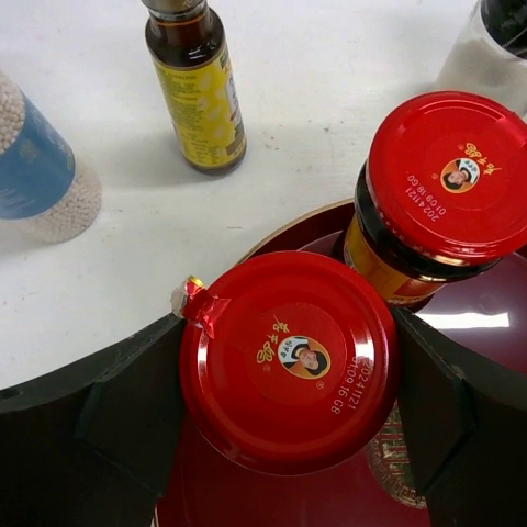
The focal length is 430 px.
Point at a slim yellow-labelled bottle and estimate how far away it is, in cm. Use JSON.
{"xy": [186, 38], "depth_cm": 18.8}
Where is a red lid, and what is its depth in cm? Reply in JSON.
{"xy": [461, 180], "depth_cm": 14.8}
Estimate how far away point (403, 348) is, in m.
0.12
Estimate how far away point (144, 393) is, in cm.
7.5
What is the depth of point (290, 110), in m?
0.31
